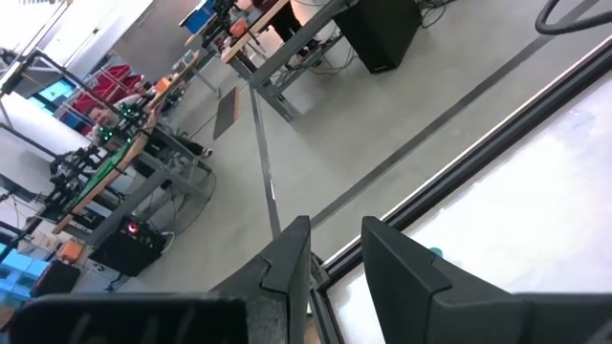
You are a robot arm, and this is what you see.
The range from the camera to pixel (310, 86) is 3.19 metres.
The distance separating pixel (513, 21) and pixel (42, 210) is roughly 4.57 metres.
The camera is separated from pixel (529, 201) by 0.33 metres.
The depth of pixel (513, 21) is 1.83 metres.
When pixel (451, 130) and pixel (190, 150) are compared by camera distance, the farther is pixel (190, 150).
Between pixel (451, 173) and pixel (42, 210), the one that lies farther from the camera is pixel (42, 210).
The vector from pixel (310, 86) to pixel (451, 173) has a length of 2.94 metres.
